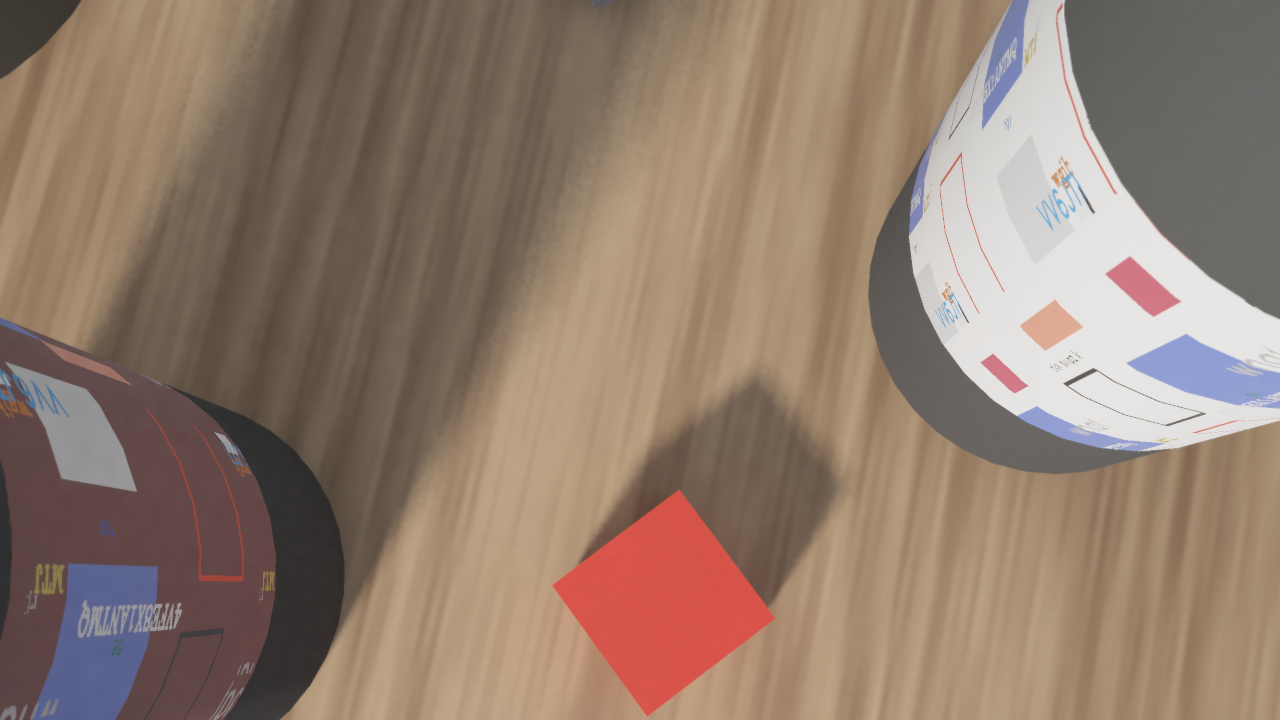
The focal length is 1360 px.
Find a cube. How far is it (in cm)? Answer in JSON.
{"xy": [663, 602], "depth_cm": 19.9}
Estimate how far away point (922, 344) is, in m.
0.198
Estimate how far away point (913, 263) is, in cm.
18.8
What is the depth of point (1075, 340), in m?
0.145
